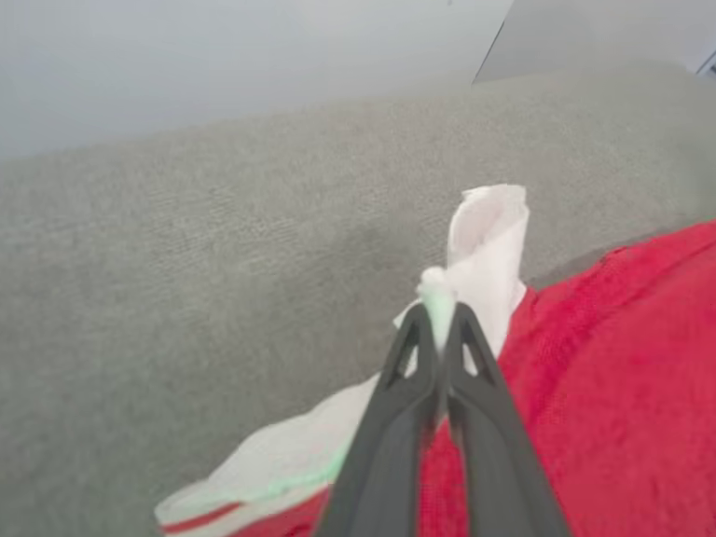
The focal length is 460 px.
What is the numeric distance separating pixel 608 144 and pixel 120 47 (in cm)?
39.1

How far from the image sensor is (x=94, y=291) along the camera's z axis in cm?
20.5

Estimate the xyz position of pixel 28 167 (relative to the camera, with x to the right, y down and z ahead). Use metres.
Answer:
(-0.153, -0.048, 0.237)

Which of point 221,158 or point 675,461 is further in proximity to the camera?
point 221,158

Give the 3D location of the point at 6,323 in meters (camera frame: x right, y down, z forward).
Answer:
(-0.130, 0.020, 0.193)

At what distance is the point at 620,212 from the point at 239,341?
10.43 inches

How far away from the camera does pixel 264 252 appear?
227 mm

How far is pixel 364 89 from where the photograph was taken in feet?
1.619

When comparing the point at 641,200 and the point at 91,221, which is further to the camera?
the point at 641,200

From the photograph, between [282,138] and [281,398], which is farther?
[282,138]

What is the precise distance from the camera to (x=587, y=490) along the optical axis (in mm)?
187

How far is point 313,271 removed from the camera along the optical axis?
8.87 inches

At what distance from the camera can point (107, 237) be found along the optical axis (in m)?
0.220

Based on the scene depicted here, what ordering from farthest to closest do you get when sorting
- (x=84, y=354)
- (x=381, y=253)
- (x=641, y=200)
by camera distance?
1. (x=641, y=200)
2. (x=381, y=253)
3. (x=84, y=354)

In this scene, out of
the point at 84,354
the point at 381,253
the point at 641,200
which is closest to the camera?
the point at 84,354

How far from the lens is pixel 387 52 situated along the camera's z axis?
463mm

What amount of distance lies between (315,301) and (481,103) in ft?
0.729

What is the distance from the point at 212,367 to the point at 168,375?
0.015 meters

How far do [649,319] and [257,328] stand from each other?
0.663ft

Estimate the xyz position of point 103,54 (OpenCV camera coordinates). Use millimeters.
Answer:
(-188, -160, 361)

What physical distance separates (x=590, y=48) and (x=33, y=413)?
0.742 m

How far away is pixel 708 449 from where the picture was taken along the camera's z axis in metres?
0.200

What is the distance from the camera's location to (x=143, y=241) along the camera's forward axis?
0.727ft
